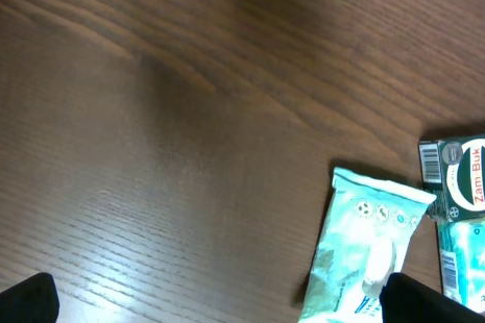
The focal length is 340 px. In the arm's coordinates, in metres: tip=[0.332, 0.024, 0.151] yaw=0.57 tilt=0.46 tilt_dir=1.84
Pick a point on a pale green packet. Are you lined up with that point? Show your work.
Pale green packet: pixel (377, 209)
Where the gripper would land: (183, 214)
Error right in the picture ~ 0.137 m
Error up in the picture ~ 0.007 m
Picture right, in the arm's axes = (cos(yaw), sin(yaw)) = (cos(0.57), sin(0.57)) = (0.842, 0.540)
Picture up, in the arm's axes = (-sin(yaw), cos(yaw)) = (-0.540, 0.842)
Move = error right * picture right + error up * picture up = 0.137 * (0.842, 0.540) + 0.007 * (-0.540, 0.842) = (0.112, 0.080) m
Goal = tip + move = (0.332, 0.024) + (0.112, 0.080) = (0.444, 0.104) m
Distance to move = sqrt(0.112**2 + 0.080**2) = 0.138 m
Lined up (within 0.02 m)? 0.138 >= 0.02, so no
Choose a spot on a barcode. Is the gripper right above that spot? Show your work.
Barcode: pixel (428, 148)
Where the gripper would land: (183, 214)
Error right in the picture ~ 0.191 m
Error up in the picture ~ 0.053 m
Picture right, in the arm's axes = (cos(yaw), sin(yaw)) = (cos(0.57), sin(0.57)) = (0.842, 0.540)
Picture up, in the arm's axes = (-sin(yaw), cos(yaw)) = (-0.540, 0.842)
Move = error right * picture right + error up * picture up = 0.191 * (0.842, 0.540) + 0.053 * (-0.540, 0.842) = (0.132, 0.148) m
Goal = tip + move = (0.332, 0.024) + (0.132, 0.148) = (0.464, 0.172) m
Distance to move = sqrt(0.132**2 + 0.148**2) = 0.198 m
Lined up (within 0.02 m)? 0.198 >= 0.02, so no
